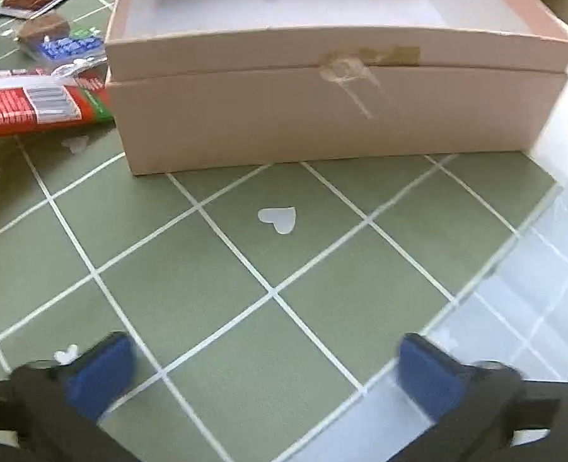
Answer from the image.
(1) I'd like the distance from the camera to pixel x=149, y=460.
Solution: The depth is 13.8 centimeters.
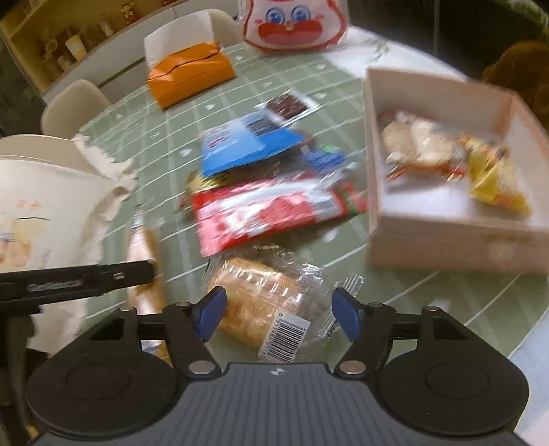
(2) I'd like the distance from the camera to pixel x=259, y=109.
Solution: The depth is 32.6 centimeters.
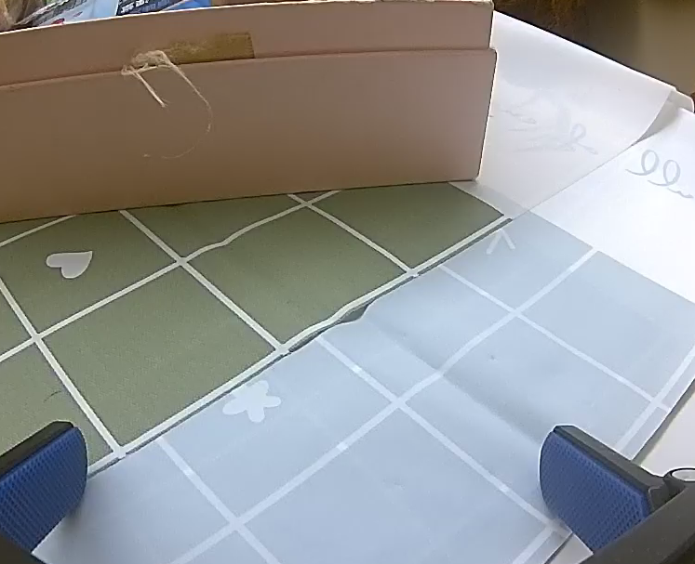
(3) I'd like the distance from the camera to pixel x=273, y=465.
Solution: The depth is 15.5 centimeters.
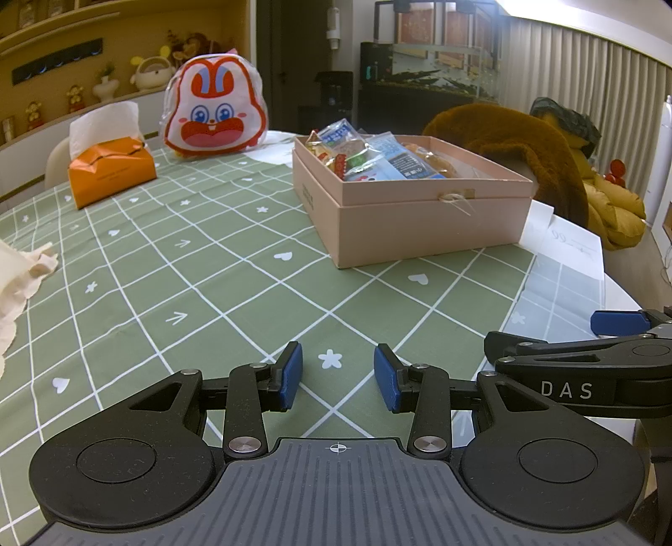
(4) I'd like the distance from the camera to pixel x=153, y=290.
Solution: The depth is 21.5 centimeters.
